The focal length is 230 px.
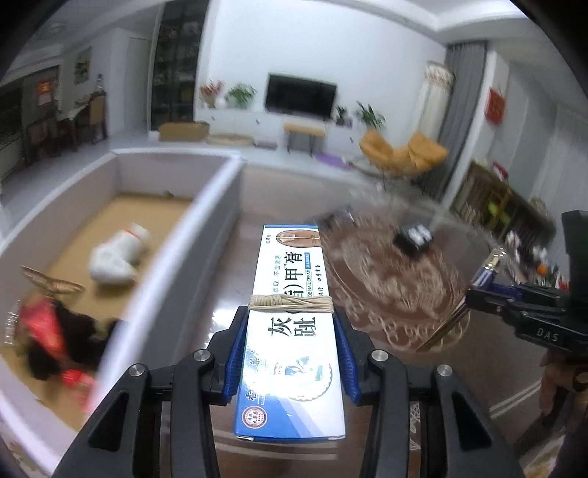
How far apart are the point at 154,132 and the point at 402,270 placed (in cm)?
364.4

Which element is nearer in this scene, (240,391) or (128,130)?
(240,391)

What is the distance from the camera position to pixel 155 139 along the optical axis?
245.4 cm

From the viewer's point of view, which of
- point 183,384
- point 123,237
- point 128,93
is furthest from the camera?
point 128,93

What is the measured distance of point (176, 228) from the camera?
1.184ft

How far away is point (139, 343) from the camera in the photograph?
11.8 cm

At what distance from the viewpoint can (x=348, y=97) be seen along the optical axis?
2.376 meters

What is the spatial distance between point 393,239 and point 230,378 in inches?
17.60

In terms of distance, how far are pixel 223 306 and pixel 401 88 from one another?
3.361 m

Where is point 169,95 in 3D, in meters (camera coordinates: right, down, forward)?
(-1.682, -2.261, 2.315)

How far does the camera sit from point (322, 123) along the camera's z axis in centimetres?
252.5

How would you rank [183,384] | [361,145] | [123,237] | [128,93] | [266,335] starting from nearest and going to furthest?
[183,384] < [266,335] < [123,237] < [361,145] < [128,93]

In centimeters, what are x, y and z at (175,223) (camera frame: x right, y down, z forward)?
(-20.2, -5.5, 37.0)

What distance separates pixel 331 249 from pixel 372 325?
0.512 ft

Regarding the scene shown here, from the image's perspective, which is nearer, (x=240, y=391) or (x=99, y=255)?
(x=240, y=391)

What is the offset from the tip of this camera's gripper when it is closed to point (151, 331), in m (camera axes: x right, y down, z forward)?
(-0.098, 0.021, 0.005)

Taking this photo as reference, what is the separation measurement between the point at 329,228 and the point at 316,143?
259.5 centimetres

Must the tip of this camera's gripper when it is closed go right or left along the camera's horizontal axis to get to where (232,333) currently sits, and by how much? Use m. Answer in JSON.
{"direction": "left", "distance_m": 0.025}

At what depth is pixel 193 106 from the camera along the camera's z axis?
8.026 feet

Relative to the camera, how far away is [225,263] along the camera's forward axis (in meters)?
0.326

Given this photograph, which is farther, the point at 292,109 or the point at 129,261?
the point at 292,109

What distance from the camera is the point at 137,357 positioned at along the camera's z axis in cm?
11.3

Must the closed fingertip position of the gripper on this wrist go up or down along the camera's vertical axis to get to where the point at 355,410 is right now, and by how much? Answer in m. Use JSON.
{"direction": "down", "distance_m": 0.131}

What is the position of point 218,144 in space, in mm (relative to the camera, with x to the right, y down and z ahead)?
(-844, -1329, 2448)

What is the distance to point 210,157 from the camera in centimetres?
37.2

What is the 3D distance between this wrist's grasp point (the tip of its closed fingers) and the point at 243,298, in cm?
16.5

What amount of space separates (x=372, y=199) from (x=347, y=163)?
223.5 centimetres
